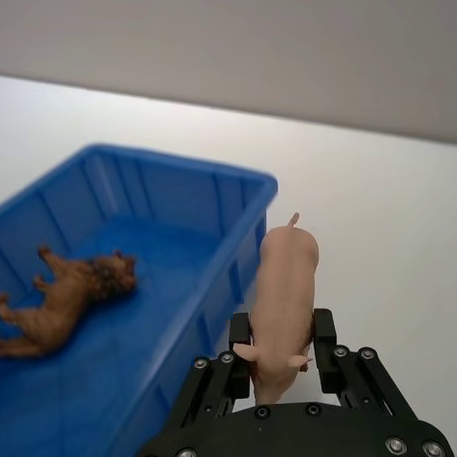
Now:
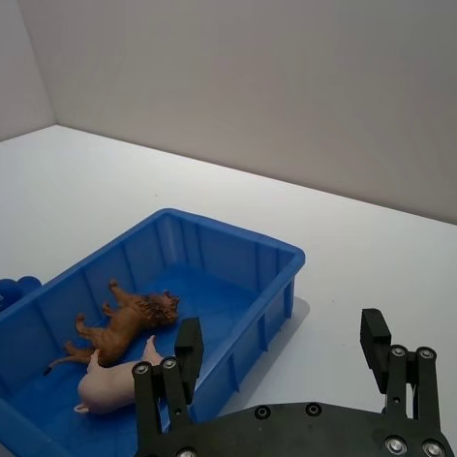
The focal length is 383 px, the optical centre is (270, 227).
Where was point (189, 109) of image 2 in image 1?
[111, 31]
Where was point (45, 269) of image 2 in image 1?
out of view
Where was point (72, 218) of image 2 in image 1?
out of view
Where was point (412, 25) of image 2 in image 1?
out of view
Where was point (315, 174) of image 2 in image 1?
[271, 98]
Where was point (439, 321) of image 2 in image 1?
[432, 245]
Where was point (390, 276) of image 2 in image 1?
[372, 202]
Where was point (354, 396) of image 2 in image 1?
[353, 341]
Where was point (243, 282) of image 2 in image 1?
[203, 226]
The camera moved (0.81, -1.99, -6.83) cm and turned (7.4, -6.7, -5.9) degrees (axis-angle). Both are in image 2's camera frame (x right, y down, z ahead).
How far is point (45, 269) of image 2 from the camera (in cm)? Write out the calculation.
Match in image 1: out of view, so can't triangulate
Depth ~ 46.2 cm
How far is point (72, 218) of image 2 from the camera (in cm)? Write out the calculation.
Match in image 1: out of view, so can't triangulate
Depth ~ 54.9 cm
